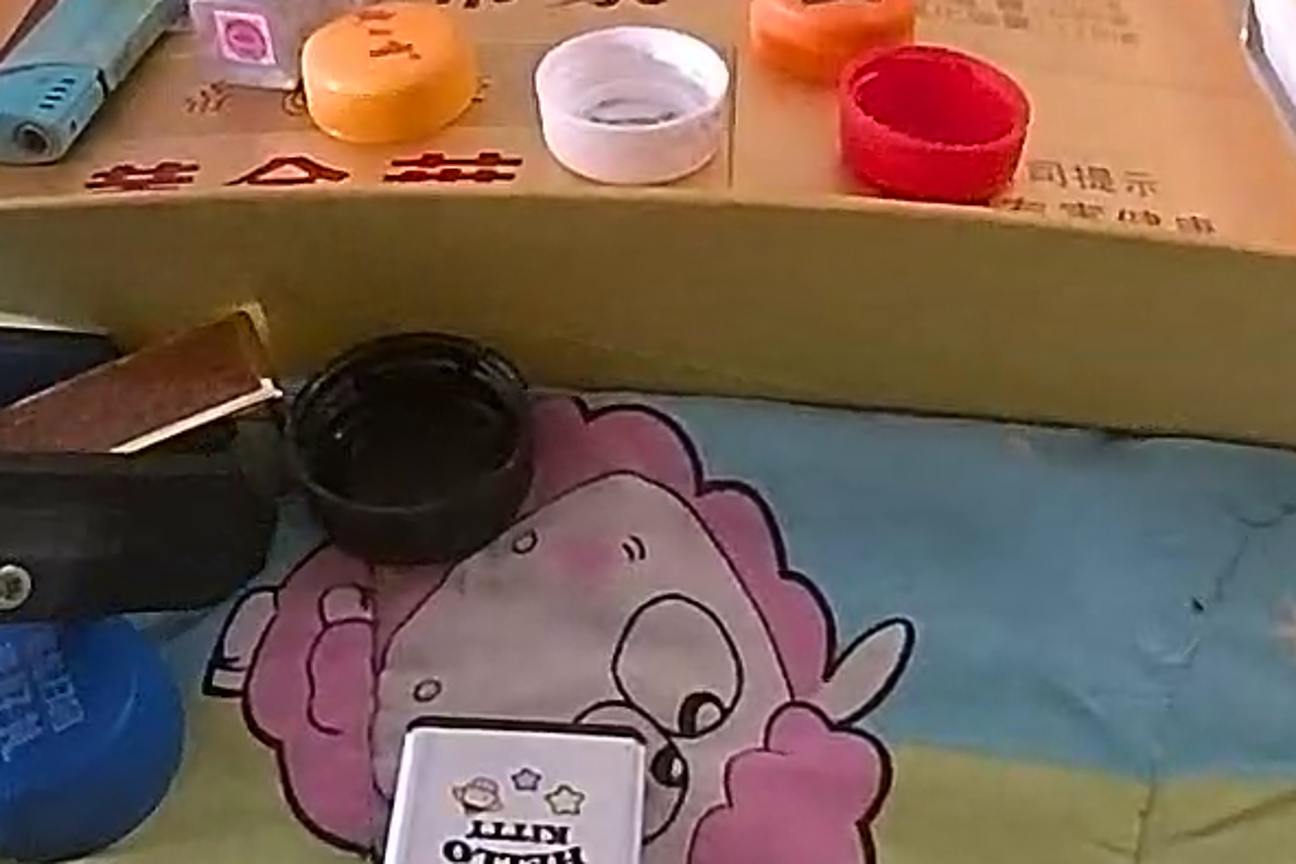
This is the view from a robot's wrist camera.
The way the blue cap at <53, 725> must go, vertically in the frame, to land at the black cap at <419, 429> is up.
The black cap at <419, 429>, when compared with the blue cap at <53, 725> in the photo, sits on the right.
